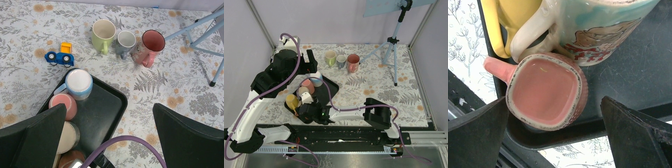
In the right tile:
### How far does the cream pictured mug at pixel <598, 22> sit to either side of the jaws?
right: 2.5 centimeters

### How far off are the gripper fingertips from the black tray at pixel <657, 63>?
15.2 centimeters

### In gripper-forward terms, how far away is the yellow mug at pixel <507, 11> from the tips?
6.8 centimeters

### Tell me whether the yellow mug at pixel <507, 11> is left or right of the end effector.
left

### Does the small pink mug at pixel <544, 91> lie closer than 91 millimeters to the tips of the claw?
yep

